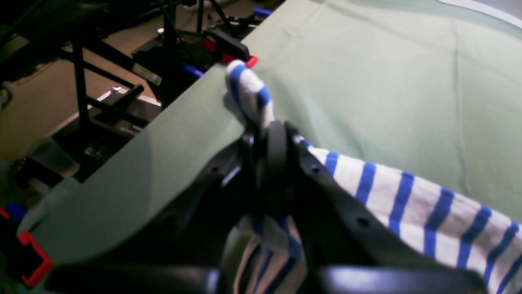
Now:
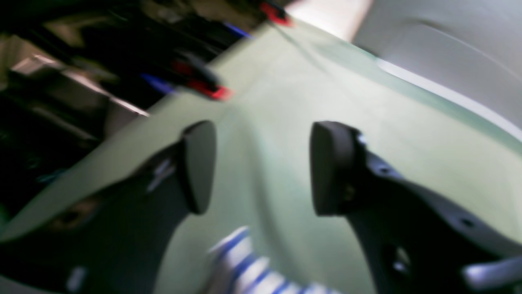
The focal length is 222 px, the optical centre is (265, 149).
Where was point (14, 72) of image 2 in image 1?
[100, 102]
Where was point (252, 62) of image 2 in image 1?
[282, 29]
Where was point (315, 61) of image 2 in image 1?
[353, 12]
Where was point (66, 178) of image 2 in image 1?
[121, 147]
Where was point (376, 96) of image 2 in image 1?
[436, 29]
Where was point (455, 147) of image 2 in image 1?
out of view
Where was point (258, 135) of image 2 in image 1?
[292, 90]
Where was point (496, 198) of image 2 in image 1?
out of view
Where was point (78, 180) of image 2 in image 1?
[130, 147]
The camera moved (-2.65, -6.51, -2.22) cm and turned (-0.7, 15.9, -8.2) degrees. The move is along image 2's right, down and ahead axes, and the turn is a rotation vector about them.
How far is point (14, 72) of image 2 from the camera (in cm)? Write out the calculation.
Same point in image 1: (100, 102)
Lens distortion: too large to triangulate
Depth ≈ 70.4 cm
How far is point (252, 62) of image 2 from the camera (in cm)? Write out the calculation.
Same point in image 1: (282, 29)
Lens distortion: small
Without the rotation = (282, 29) rotated by (0.7, -15.9, 8.2) degrees = (237, 24)
Parallax in y = 24 − 62 = -38 px
Pixels from centre = 24 − 149 = -125 px
Depth = (focal length × move down − pixels from centre × move ahead) / parallax = (222 × (-6.51) − (-125) × (-2.22)) / (-38) = (-1445.22 − 277.5) / (-38) = -1722.72 / (-38) = 45.3 cm
